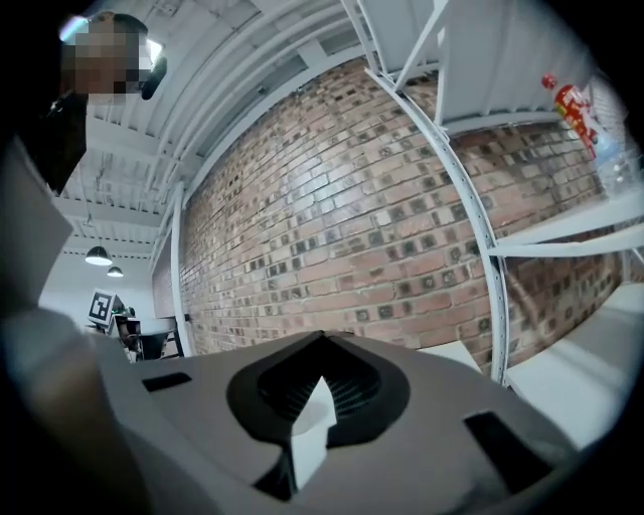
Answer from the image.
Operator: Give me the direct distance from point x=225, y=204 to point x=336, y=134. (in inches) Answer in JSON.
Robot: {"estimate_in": 35.0}
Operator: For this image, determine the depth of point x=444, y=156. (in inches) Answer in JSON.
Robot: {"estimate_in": 13.5}
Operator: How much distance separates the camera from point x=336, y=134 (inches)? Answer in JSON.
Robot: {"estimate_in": 22.9}
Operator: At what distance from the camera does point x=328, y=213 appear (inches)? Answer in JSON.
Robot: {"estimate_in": 22.8}
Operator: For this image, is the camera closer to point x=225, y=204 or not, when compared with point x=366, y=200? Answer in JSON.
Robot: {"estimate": false}
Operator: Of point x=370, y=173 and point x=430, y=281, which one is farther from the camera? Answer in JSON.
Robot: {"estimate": "point x=370, y=173"}
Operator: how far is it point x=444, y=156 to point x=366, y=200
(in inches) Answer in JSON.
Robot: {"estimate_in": 11.7}
